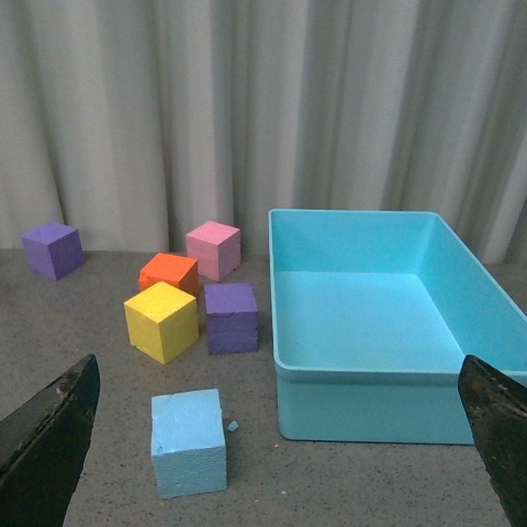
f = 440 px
Relative to the turquoise plastic bin located at x=383, y=301, is steering to the right a move away from or toward it?
=> Toward
Dragging the turquoise plastic bin located at x=383, y=301 to the left in the image: away from the centre or toward the centre?
=> Toward the centre
